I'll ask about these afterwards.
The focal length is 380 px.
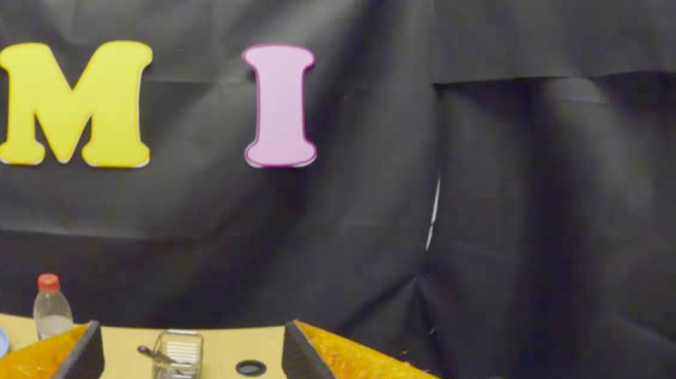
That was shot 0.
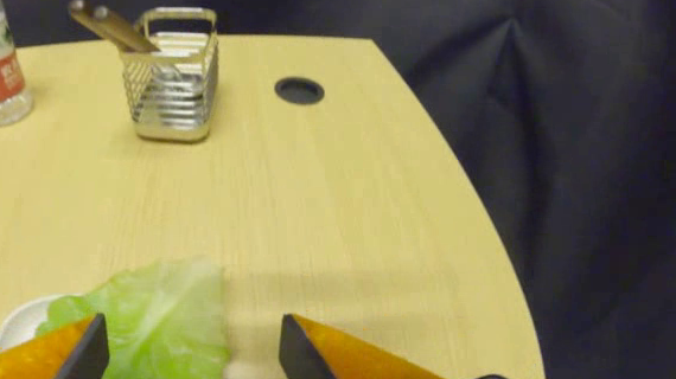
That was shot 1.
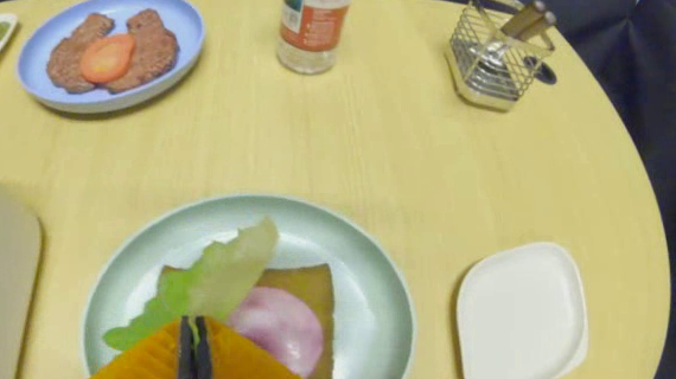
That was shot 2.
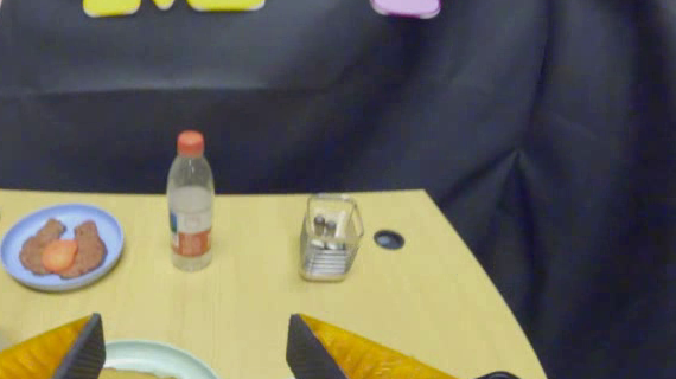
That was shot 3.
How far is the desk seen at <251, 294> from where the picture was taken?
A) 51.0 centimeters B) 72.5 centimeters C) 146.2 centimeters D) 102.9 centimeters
A

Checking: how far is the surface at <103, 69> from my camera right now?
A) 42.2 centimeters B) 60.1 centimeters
B

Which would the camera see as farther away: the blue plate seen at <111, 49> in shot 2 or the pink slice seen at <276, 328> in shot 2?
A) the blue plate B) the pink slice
A

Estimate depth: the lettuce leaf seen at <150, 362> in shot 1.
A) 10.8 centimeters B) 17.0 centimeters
B

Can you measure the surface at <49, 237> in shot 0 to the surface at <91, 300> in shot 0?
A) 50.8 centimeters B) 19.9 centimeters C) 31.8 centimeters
B

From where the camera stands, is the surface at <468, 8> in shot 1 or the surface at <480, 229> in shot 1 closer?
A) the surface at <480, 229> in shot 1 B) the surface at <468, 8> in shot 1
A

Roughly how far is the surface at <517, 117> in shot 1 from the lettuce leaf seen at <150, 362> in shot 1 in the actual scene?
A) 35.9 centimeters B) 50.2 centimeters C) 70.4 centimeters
C

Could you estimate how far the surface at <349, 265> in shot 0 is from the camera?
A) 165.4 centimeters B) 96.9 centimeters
B

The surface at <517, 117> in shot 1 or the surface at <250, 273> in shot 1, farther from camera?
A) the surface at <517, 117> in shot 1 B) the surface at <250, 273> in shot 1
A

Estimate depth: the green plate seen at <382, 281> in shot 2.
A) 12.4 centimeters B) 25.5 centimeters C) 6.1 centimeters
B

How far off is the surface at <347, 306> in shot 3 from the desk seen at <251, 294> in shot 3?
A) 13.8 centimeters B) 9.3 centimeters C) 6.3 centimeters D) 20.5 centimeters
A

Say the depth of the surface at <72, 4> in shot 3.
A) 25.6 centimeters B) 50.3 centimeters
B

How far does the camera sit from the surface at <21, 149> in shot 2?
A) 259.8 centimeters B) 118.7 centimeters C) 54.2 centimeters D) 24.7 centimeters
D

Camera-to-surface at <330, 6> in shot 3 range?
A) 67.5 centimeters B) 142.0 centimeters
A

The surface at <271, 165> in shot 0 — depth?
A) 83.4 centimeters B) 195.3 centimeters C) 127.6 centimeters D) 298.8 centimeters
A

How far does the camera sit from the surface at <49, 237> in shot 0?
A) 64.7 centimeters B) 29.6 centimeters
A

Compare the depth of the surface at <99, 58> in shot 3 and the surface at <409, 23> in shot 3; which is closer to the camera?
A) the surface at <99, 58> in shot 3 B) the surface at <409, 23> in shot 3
A

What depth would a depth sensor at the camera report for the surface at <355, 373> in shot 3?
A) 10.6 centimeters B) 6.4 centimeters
A

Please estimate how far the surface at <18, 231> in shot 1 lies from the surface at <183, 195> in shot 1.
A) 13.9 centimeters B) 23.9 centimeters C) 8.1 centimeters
A

